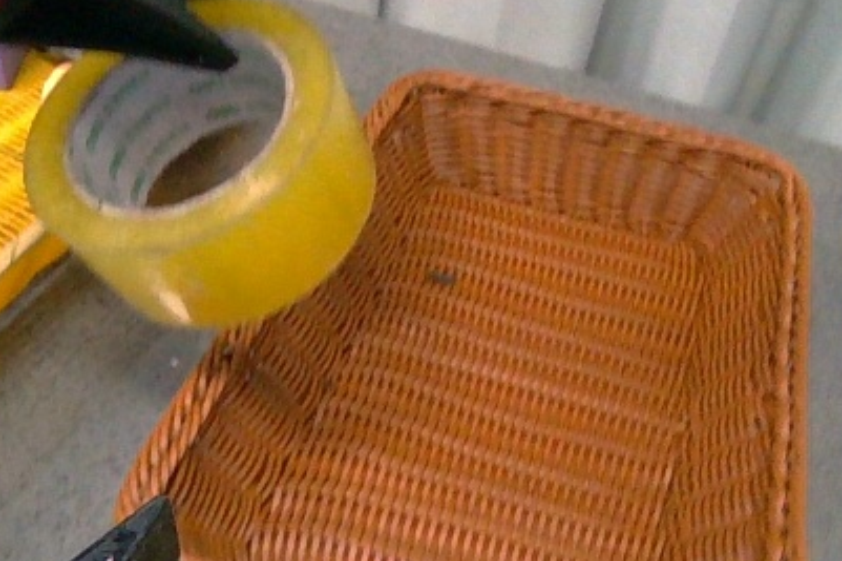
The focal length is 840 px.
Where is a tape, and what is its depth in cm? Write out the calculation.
Position in the image: (240, 238)
Endpoints: (64, 242), (349, 97)
Size in the image = √((349 - 64)² + (242 - 97)²) = 320 px
Actual size ≈ 10.3 cm
Distance = focal length · actual size / size in the image = 840 · 10.3 / 320 = 27.0 cm
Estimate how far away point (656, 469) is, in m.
0.391
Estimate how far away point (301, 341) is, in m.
0.389
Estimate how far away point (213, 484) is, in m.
0.332
